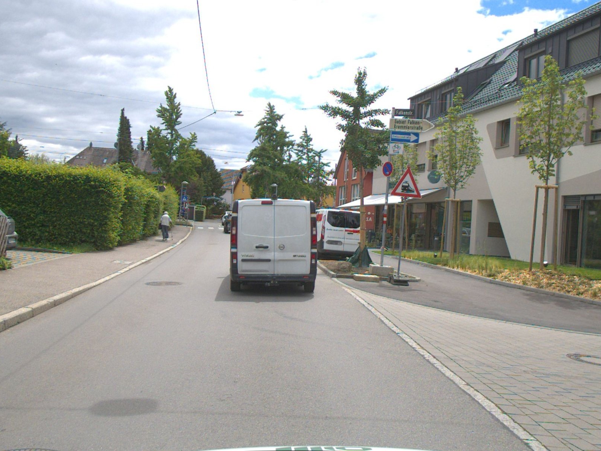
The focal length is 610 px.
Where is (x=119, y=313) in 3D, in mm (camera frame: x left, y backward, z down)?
(3012, -10061, 1399)

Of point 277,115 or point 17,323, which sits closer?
point 17,323

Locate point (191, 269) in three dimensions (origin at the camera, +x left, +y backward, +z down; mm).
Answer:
(3191, -17722, 1221)

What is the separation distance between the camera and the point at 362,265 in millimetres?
19392

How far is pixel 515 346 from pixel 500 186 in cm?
2134

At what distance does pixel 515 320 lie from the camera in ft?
37.8

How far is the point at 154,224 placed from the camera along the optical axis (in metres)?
34.2

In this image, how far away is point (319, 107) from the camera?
62.7 ft

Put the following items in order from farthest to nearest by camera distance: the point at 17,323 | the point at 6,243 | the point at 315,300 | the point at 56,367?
the point at 6,243 > the point at 315,300 > the point at 17,323 > the point at 56,367

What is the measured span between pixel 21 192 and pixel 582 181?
2011cm

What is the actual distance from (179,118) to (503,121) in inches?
1655

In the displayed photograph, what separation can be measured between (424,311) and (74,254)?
12336 mm

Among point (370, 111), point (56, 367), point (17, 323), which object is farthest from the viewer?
point (370, 111)

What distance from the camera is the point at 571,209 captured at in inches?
1088

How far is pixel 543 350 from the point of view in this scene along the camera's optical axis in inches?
332

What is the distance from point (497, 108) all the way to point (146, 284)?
21.1 meters

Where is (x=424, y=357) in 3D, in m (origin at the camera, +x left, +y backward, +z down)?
(-1.46, -7.18, 1.48)

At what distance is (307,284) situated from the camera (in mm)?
13162

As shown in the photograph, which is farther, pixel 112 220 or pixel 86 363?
pixel 112 220

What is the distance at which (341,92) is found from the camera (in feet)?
65.3

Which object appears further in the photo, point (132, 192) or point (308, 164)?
point (308, 164)

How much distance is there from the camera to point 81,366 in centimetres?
657

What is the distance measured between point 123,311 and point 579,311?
989cm
